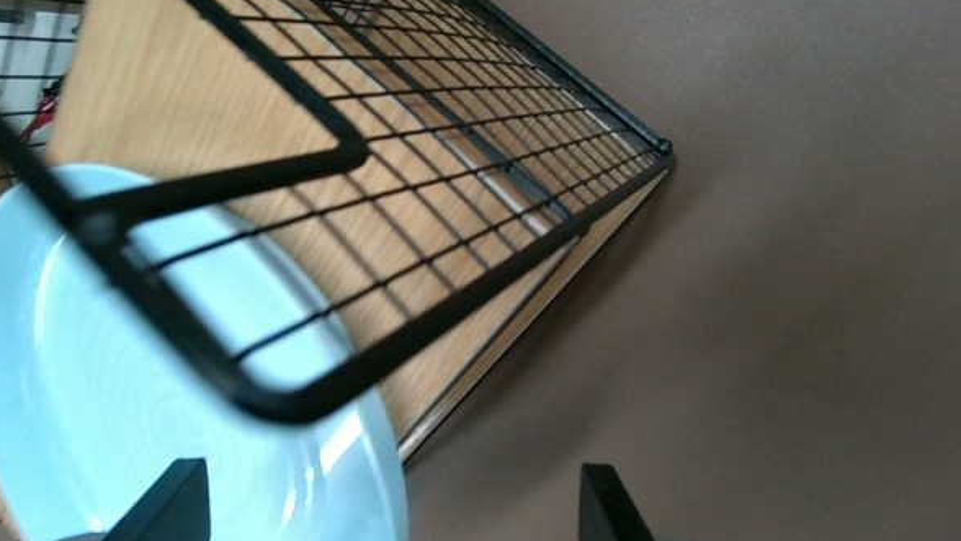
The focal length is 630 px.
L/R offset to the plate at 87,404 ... 11.8 centimeters to the left
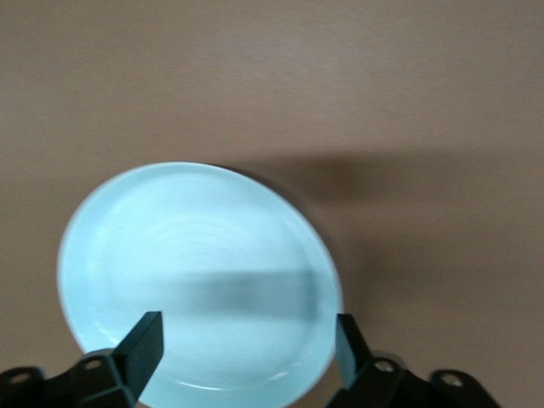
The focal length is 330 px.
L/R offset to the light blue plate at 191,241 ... 4.3 centimeters to the left
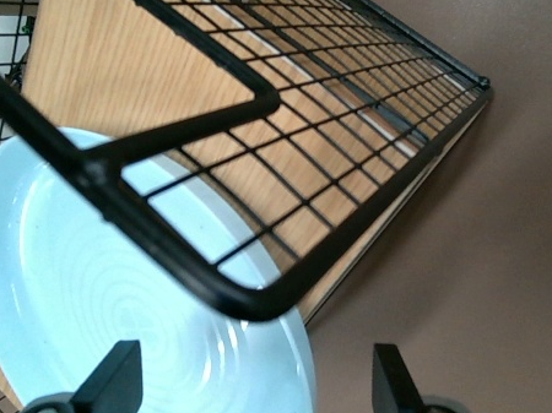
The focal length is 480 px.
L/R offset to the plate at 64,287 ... 9.7 centimeters to the left
